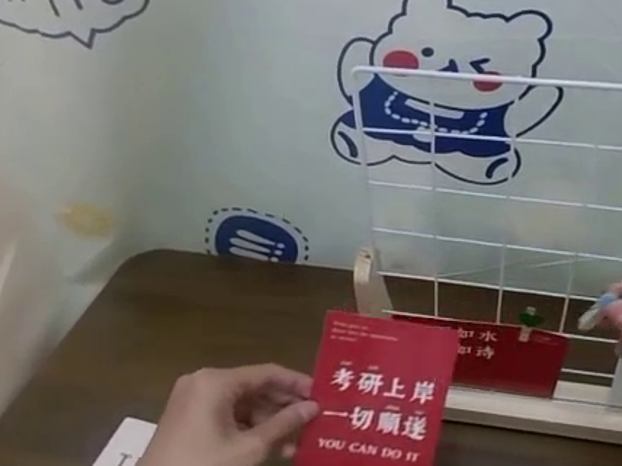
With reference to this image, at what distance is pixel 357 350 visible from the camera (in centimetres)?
47.1

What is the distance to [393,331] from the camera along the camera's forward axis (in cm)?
46.9

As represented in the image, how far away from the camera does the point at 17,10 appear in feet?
1.916

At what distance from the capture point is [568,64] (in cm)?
49.9

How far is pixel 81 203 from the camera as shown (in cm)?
77.0

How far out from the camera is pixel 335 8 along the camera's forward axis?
0.528m

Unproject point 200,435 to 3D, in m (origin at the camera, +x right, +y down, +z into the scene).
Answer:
(-0.062, 0.131, 0.422)

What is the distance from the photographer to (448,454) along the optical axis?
1.868 ft

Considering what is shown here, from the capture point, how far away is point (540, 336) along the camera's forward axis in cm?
53.5

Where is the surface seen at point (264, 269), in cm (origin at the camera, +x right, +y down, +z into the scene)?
(-5.3, 4.9, 85.5)

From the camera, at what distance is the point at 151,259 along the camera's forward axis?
891 millimetres

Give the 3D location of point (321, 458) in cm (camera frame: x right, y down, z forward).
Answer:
(1.0, 17.1, 48.0)
